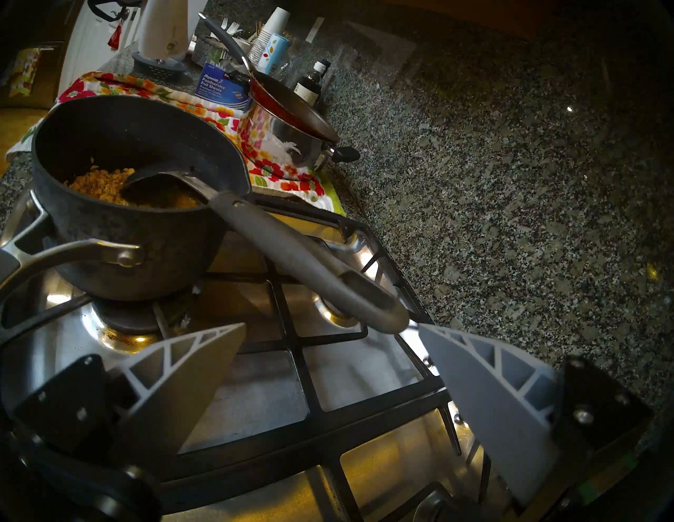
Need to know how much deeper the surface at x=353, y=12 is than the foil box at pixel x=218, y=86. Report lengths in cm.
The difference in camera distance, the surface at x=353, y=12 minus the foil box at pixel x=218, y=86, is 17.2cm.
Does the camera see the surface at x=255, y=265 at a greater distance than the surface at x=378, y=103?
No.
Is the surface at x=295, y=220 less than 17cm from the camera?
No.
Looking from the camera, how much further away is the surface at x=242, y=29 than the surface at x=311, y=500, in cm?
Along the viewing axis, the surface at x=242, y=29 lies beyond the surface at x=311, y=500 by 93.0cm.
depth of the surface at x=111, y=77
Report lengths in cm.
From where the picture was taken, the surface at x=111, y=77 is about 39.7cm away.
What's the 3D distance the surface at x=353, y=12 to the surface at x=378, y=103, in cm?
The actual distance between the surface at x=353, y=12 and the surface at x=378, y=103 is close to 44.5cm.
